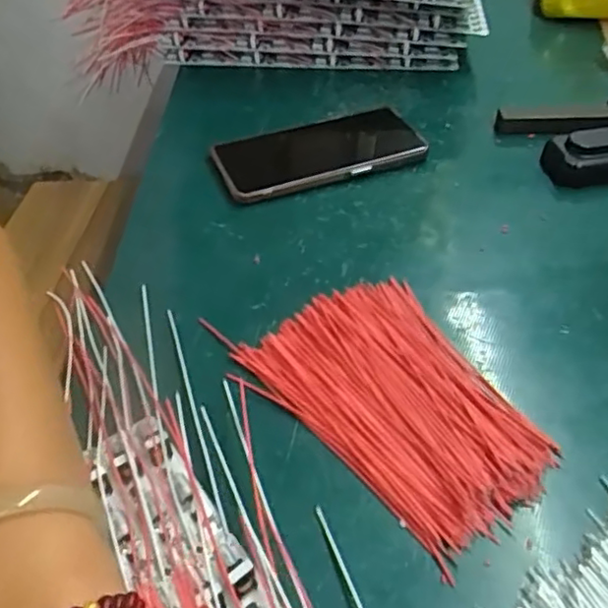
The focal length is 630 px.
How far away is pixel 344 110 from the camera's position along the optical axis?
0.55 meters

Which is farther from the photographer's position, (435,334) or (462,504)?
(435,334)

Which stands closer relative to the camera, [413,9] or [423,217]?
[423,217]

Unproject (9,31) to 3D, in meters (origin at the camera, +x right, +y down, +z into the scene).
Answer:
(-0.614, -0.569, 1.322)

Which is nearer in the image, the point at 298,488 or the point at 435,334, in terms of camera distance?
the point at 298,488

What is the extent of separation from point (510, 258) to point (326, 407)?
0.18 metres

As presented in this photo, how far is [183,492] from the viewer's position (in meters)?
0.30

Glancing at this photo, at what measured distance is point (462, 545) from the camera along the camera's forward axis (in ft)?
0.93

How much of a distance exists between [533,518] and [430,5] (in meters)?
0.46

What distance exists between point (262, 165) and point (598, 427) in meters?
0.30

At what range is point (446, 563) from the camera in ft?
0.91

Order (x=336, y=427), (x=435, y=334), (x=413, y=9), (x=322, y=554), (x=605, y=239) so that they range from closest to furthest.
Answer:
(x=322, y=554), (x=336, y=427), (x=435, y=334), (x=605, y=239), (x=413, y=9)

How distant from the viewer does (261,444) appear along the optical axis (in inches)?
12.72

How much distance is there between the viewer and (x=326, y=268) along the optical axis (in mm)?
411

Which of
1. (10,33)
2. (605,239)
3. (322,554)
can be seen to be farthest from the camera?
(10,33)

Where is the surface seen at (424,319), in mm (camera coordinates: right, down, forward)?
(72, 9, 372)

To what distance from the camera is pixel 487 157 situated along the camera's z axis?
50.8 centimetres

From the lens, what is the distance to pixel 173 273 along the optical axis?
1.358 ft

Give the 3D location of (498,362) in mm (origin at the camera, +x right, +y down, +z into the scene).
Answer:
(111, 33, 356)

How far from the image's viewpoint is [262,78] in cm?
62.2

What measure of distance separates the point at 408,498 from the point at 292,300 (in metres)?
0.14

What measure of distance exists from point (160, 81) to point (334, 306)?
1083 millimetres

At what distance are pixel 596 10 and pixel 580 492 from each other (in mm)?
554
